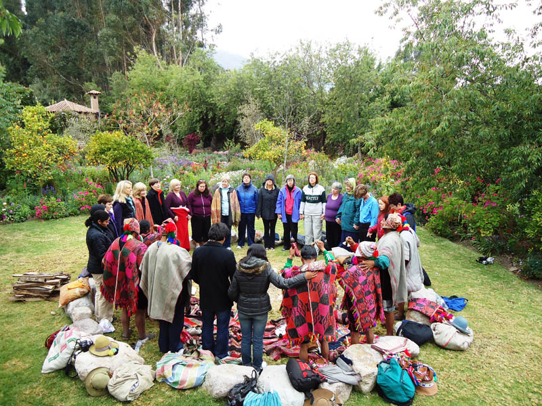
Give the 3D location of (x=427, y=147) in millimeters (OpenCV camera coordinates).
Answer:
(3442, -1217, 7074)

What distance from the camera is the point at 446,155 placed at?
23.0 feet

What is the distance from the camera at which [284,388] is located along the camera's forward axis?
296 cm

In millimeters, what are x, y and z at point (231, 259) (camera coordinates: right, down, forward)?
(-432, 616, 3496)

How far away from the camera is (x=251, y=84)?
2134 cm

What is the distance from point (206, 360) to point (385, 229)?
2.61 m

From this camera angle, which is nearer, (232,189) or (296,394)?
(296,394)

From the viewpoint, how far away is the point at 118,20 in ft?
114

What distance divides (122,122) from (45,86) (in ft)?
97.8

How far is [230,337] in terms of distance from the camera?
410 centimetres

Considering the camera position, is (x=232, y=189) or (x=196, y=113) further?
(x=196, y=113)

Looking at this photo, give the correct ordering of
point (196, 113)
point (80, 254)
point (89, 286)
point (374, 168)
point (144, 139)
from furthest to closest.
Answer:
point (196, 113), point (144, 139), point (374, 168), point (80, 254), point (89, 286)

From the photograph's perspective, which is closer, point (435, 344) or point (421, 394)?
point (421, 394)

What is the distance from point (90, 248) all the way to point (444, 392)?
450cm

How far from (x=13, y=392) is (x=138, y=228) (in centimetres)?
199

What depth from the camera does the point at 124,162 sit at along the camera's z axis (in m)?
11.2

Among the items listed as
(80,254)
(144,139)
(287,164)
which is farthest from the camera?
(144,139)

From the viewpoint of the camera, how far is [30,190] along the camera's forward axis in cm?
1123

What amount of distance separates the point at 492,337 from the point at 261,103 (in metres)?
19.1

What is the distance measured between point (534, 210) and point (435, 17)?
14.4 feet

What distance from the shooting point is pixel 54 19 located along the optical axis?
1497 inches

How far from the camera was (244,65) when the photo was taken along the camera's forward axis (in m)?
22.3

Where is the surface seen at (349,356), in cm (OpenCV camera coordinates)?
(84, 163, 340)
